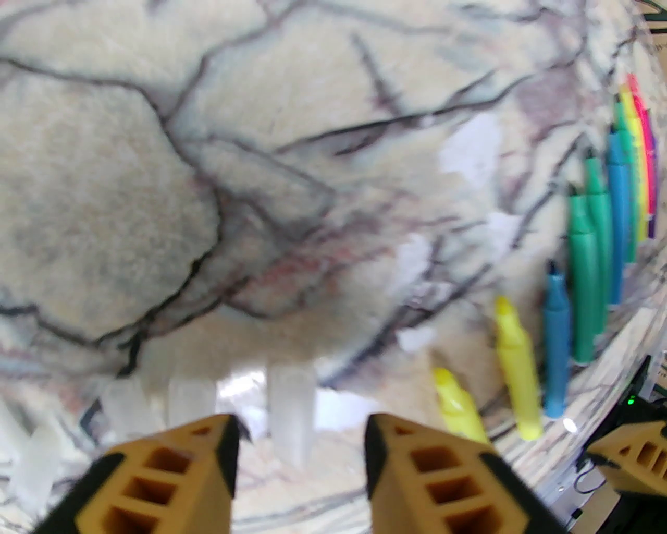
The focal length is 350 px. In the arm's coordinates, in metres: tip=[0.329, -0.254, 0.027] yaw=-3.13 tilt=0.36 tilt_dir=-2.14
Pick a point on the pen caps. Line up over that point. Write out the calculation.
Pen caps: pixel (289, 407)
Where the gripper would land: (272, 383)
Error right in the picture ~ 0.006 m
Error up in the picture ~ -0.011 m
Picture right, in the arm's axes = (cos(yaw), sin(yaw)) = (cos(-3.13), sin(-3.13)) = (-1.000, -0.012)
Picture up, in the arm's axes = (-sin(yaw), cos(yaw)) = (0.012, -1.000)
Move = error right * picture right + error up * picture up = 0.006 * (-1.000, -0.012) + (-0.011) * (0.012, -1.000) = (-0.006, 0.011) m
Goal = tip + move = (0.329, -0.254) + (-0.006, 0.011) = (0.323, -0.243) m
Distance to move = sqrt((-0.006)**2 + 0.011**2) = 0.013 m
Already lined up (within 0.02 m)? 0.013 < 0.02, so yes
